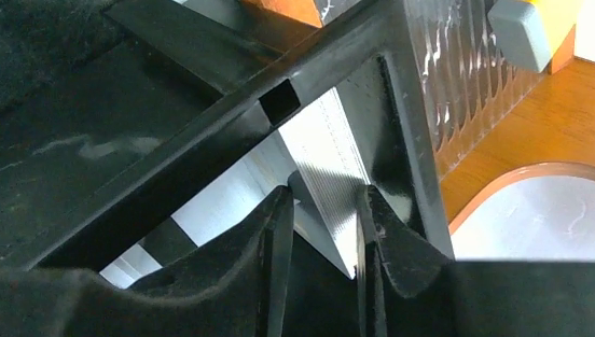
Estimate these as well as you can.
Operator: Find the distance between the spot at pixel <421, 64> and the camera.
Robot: 22.2 cm
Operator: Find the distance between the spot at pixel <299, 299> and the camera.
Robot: 17.4 cm
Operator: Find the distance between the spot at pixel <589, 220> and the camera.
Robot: 29.8 cm
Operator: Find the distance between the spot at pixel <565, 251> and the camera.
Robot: 30.2 cm
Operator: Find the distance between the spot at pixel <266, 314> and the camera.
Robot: 10.2 cm
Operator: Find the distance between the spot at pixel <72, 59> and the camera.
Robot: 13.5 cm
